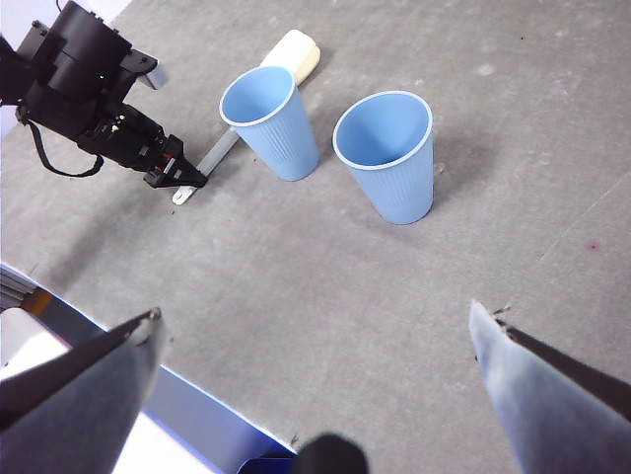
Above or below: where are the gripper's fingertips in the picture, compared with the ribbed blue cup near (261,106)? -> below
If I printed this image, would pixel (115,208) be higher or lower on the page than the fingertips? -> higher
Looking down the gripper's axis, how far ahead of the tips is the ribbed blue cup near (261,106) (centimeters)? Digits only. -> 38.4
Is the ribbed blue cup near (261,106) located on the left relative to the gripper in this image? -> yes
